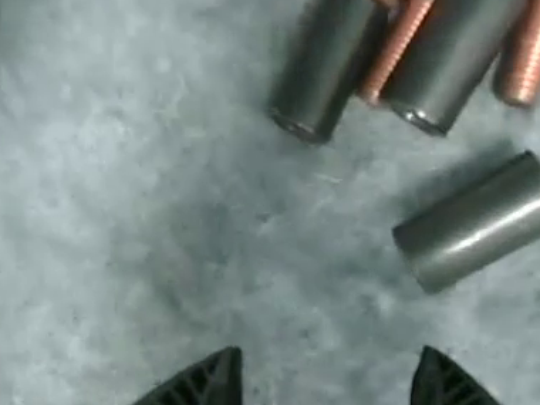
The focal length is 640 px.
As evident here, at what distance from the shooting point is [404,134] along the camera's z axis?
0.518 feet

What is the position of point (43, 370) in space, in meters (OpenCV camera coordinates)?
(-0.065, 0.049, 0.185)

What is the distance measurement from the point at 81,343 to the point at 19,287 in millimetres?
28

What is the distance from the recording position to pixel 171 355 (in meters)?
0.17

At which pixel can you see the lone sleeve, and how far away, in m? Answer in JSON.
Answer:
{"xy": [481, 222], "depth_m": 0.135}

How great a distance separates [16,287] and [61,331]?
0.02m

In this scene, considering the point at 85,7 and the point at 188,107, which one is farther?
the point at 85,7

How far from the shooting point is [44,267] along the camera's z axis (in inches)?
7.51

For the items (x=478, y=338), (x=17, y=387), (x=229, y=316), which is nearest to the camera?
(x=478, y=338)

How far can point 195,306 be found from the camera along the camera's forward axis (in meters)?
0.17

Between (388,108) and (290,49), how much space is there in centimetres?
3.4

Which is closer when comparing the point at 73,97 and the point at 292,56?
the point at 292,56

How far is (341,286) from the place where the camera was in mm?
156

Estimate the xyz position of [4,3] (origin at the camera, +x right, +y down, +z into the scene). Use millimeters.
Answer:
(-85, -64, 215)

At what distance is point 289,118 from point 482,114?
0.05 m

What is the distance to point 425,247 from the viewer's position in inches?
5.42

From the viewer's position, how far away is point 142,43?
0.19 metres

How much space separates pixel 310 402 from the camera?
153mm
